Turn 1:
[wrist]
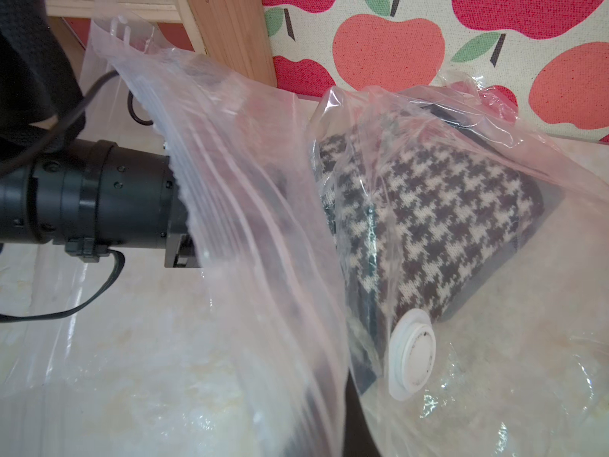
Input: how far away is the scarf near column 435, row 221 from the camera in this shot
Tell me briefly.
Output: Somewhere near 0.248 metres.
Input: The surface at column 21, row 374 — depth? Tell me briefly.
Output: About 0.325 metres from the camera.
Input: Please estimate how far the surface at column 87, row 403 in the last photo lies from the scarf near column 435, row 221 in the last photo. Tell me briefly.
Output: 0.416 metres or so.
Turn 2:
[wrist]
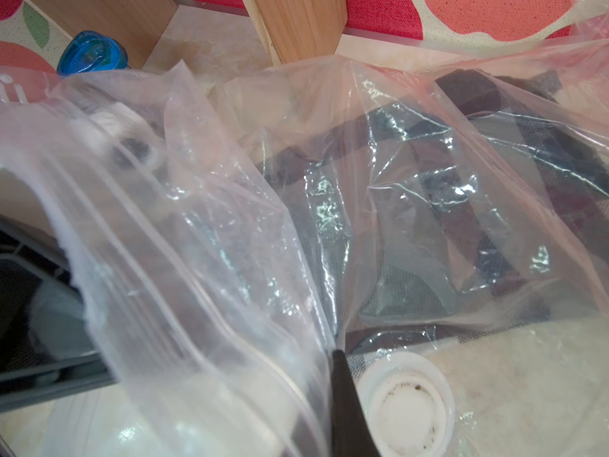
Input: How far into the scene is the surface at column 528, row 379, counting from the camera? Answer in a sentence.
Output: That's 0.226 metres.
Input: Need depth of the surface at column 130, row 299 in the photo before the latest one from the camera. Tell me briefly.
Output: Somewhere near 0.353 metres.
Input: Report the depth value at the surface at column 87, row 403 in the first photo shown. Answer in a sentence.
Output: It's about 0.306 metres away.
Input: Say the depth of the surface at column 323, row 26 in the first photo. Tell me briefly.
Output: Estimated at 0.419 metres.
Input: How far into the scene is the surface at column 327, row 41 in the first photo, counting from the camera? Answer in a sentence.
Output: The camera is 0.434 metres from the surface at column 327, row 41 in the first photo.
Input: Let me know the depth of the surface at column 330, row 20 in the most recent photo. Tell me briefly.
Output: Somewhere near 0.361 metres.
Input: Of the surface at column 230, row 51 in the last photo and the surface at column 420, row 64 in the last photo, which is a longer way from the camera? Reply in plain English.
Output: Farther: the surface at column 230, row 51 in the last photo
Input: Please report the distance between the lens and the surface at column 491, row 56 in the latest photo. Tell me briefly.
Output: About 0.345 metres from the camera.
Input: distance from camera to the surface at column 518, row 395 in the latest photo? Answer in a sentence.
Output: I'd estimate 0.225 metres.
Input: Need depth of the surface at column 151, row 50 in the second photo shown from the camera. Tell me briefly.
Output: Around 0.533 metres.
